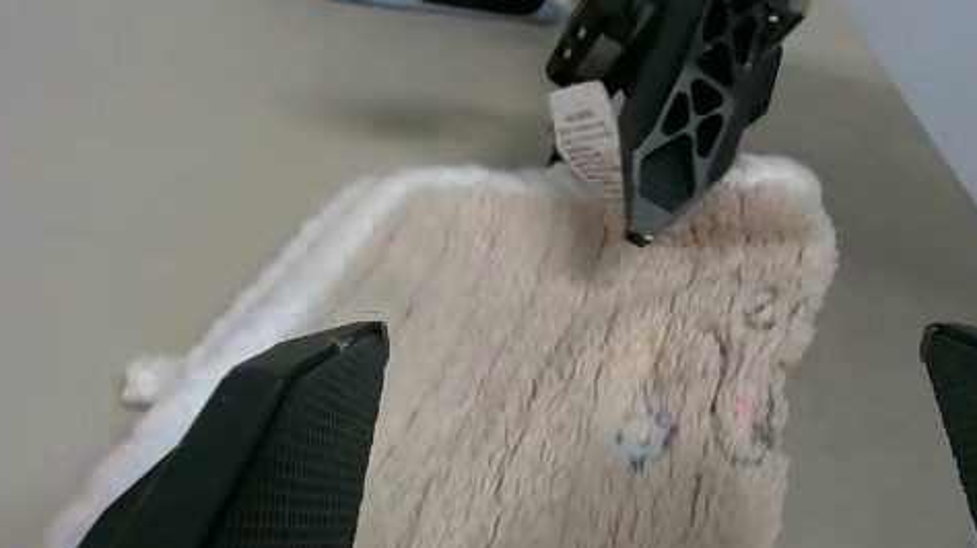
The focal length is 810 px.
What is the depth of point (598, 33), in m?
0.232
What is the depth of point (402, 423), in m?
0.181
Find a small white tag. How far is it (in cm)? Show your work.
Position in the image: (586, 134)
Opposite edges: (580, 85), (596, 189)
Apparent size = sqrt((596 - 580)^2 + (189 - 85)^2) = 105 px
True size ≈ 3.1 cm
Depth = focal length * true size / apparent size = 810 * 3.1 / 105 = 23.9 cm
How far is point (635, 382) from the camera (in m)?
0.198
